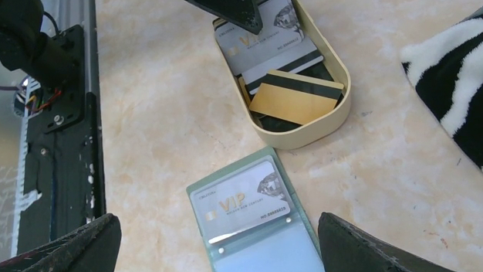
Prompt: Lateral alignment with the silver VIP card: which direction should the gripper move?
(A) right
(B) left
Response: A

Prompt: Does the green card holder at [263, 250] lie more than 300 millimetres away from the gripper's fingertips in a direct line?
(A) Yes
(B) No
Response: B

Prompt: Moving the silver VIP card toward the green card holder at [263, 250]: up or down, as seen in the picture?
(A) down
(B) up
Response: A

